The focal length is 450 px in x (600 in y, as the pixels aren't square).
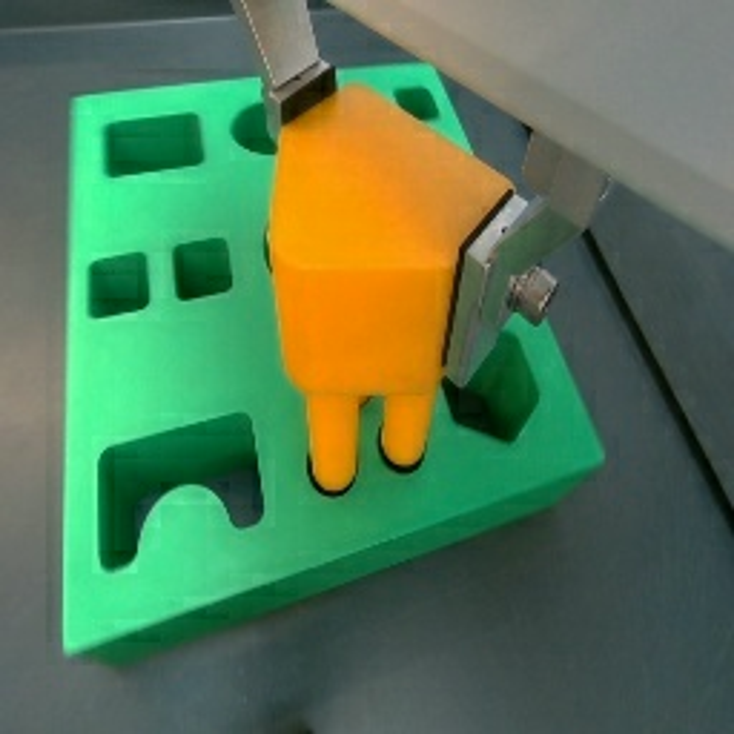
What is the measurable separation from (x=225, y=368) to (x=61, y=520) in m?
0.101

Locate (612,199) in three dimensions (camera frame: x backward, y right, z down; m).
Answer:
(-0.320, 0.183, -0.091)

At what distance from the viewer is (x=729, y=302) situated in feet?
0.875

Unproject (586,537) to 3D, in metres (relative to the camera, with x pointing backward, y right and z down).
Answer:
(-0.243, 0.125, 0.070)

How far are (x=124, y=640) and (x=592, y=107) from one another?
0.188m

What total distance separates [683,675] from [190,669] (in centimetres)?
23.8

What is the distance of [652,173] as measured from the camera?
0.063 meters

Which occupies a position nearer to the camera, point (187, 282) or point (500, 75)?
point (500, 75)

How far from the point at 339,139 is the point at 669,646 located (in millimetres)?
246

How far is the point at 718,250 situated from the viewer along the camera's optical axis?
273mm

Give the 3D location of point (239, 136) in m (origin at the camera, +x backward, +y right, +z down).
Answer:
(-0.276, -0.074, -0.107)

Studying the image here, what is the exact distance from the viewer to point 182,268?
232 millimetres

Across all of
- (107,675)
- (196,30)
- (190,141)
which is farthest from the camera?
(196,30)

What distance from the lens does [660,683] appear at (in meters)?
0.218

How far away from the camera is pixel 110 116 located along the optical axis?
254 millimetres

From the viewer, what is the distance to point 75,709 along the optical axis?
0.614 feet

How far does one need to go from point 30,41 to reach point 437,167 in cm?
38.6

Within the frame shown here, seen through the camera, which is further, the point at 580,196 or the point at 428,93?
the point at 428,93

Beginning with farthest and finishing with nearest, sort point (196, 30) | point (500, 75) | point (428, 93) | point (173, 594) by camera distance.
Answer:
point (196, 30) → point (428, 93) → point (173, 594) → point (500, 75)

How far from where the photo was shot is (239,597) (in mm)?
172

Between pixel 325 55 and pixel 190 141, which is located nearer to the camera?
pixel 190 141

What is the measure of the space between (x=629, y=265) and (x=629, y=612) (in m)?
0.174

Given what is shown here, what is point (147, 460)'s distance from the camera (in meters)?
0.197
